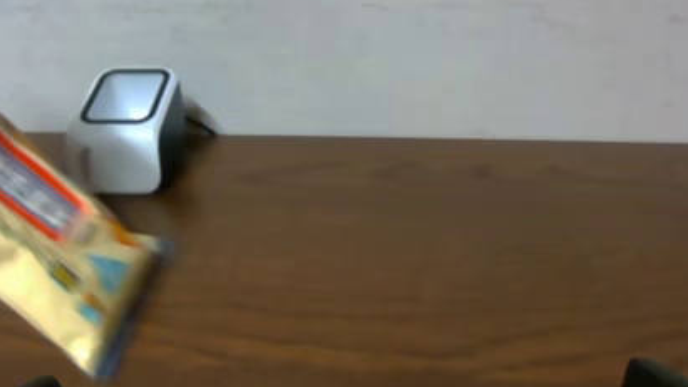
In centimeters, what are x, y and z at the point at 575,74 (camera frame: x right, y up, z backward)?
(23.1, 11.9, -55.5)

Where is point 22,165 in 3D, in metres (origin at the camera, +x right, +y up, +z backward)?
(-0.196, 0.017, -0.326)

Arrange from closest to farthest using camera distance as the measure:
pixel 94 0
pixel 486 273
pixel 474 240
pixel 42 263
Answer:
1. pixel 42 263
2. pixel 486 273
3. pixel 474 240
4. pixel 94 0

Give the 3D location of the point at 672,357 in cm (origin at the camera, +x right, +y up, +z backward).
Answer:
(19.1, -9.6, -31.5)

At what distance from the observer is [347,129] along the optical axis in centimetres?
60.2

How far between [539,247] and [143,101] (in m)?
0.368

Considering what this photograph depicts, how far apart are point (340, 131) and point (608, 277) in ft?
1.044

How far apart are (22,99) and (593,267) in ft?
1.999

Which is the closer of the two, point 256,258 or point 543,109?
point 256,258

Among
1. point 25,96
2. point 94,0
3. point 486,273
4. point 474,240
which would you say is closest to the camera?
point 486,273

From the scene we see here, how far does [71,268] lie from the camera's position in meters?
0.317

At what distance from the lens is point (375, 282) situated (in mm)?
381

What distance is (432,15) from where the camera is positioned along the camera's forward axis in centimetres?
53.7

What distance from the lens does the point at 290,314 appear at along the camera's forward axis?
0.354 metres

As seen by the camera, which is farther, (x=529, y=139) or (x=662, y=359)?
(x=529, y=139)

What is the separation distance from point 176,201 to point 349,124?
0.210 meters

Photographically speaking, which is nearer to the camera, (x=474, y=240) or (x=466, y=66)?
(x=474, y=240)

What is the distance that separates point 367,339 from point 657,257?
23.1 cm

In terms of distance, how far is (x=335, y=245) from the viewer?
0.422 meters

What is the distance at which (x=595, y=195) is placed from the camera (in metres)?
0.484

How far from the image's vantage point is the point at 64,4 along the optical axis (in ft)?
1.823

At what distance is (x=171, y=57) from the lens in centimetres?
57.5

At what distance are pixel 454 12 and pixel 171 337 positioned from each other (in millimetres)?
395
